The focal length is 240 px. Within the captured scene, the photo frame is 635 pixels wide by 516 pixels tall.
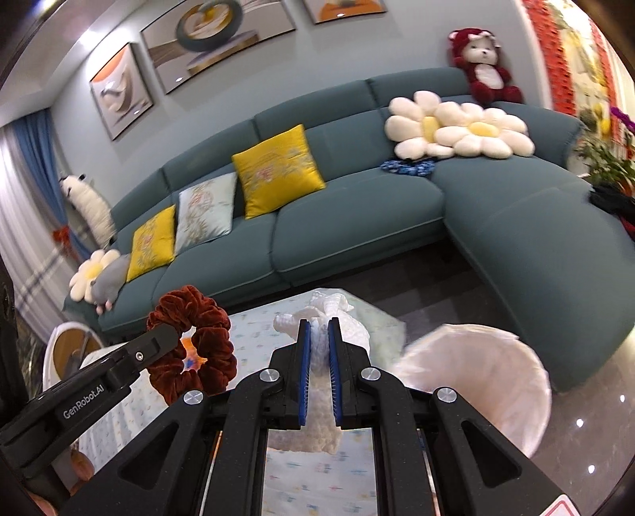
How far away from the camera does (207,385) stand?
0.139 m

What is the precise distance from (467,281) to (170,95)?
203.7 centimetres

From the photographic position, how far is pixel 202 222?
113.8 centimetres

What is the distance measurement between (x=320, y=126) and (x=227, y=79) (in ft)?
2.313

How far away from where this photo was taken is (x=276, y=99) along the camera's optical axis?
122.6 cm

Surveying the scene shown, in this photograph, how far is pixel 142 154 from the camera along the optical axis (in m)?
1.310

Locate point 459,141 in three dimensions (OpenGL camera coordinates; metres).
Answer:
(0.665, 0.591, -0.917)

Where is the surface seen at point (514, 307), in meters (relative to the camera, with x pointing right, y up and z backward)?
(0.464, -0.095, -0.444)

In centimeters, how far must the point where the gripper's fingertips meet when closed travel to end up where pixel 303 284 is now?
87.5

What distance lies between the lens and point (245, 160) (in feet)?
3.905

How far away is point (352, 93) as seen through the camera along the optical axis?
1.140 meters

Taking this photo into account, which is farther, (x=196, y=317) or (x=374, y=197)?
(x=374, y=197)

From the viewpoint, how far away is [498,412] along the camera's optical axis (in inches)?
11.50

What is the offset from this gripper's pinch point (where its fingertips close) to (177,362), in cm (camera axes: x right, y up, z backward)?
(-9.6, -2.7, -0.7)

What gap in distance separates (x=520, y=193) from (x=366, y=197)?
1.899ft

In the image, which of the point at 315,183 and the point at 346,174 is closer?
the point at 315,183

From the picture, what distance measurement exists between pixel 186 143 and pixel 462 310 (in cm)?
181.7

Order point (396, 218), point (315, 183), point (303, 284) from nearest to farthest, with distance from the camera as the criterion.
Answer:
1. point (396, 218)
2. point (303, 284)
3. point (315, 183)

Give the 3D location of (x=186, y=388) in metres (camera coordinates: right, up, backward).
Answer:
(-0.086, -0.079, -0.128)

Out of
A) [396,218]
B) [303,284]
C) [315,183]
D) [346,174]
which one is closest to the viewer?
[396,218]

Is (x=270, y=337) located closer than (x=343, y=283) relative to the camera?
Yes

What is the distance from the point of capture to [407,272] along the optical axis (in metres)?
1.101

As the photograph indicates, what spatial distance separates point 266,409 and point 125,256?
5.957ft

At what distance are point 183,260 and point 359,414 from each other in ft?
4.145

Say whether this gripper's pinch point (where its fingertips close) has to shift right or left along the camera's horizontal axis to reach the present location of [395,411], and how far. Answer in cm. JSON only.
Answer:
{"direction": "right", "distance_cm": 2.1}

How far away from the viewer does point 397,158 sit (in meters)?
1.169

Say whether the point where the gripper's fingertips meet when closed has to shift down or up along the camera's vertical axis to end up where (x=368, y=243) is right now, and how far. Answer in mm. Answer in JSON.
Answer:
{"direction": "up", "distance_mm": 121}
